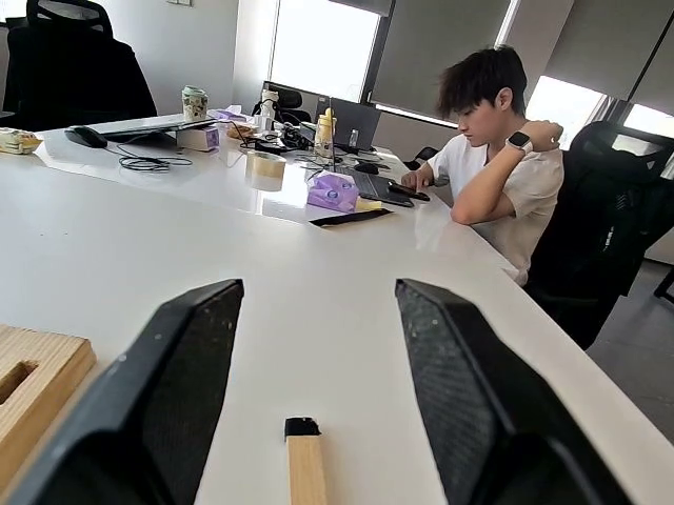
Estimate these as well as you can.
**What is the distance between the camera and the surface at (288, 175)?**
Approximately 866 millimetres.

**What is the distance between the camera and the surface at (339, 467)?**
Approximately 217 millimetres.

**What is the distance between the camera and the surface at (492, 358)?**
Approximately 60 millimetres.

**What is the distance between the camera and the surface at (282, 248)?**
Approximately 474 millimetres.

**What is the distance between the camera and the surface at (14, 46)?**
Approximately 1060 millimetres.

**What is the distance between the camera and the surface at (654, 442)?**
Approximately 288 millimetres.

